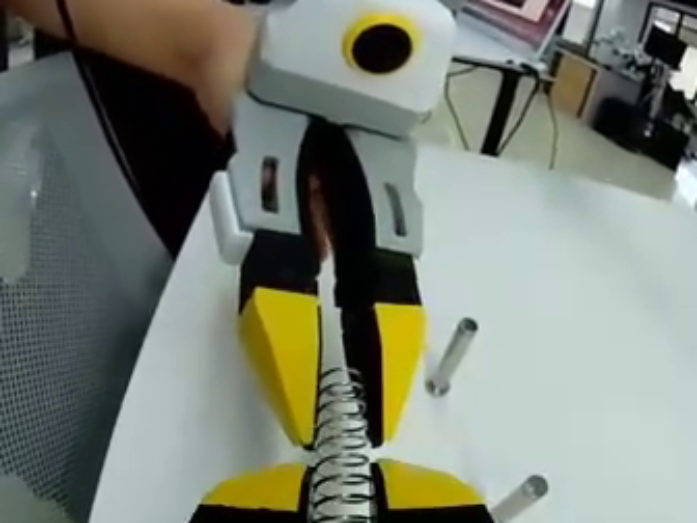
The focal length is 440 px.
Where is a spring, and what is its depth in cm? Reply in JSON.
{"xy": [343, 482], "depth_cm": 11.8}
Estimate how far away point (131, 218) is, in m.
0.308
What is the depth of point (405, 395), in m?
0.138
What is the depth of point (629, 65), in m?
3.978
